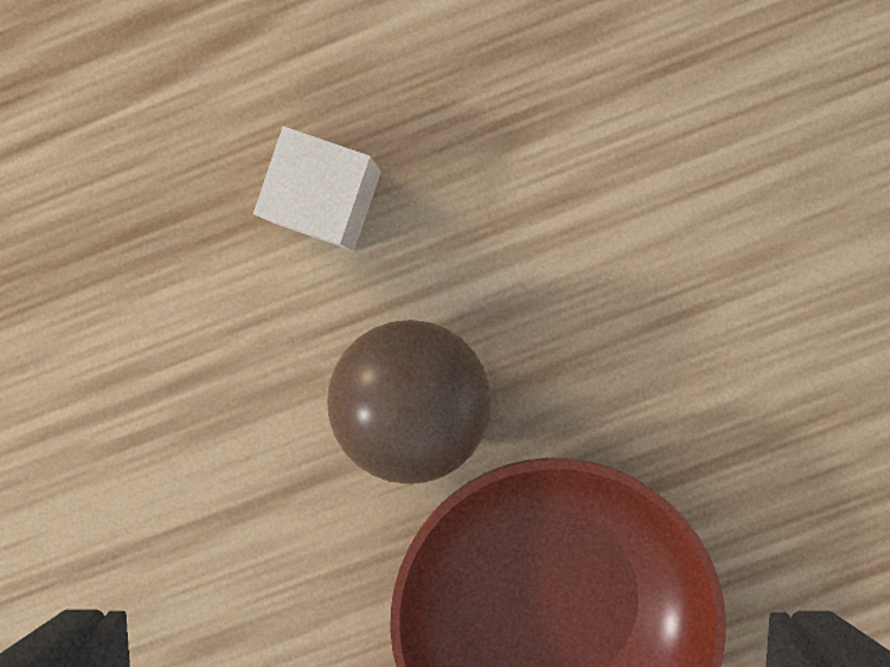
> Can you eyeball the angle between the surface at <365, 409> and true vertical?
66 degrees
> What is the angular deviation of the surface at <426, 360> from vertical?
53 degrees
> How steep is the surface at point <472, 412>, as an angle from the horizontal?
52 degrees
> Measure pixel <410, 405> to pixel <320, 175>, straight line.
3.4 inches
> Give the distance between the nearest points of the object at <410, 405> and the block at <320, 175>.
1.2 inches
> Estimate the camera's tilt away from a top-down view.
3 degrees
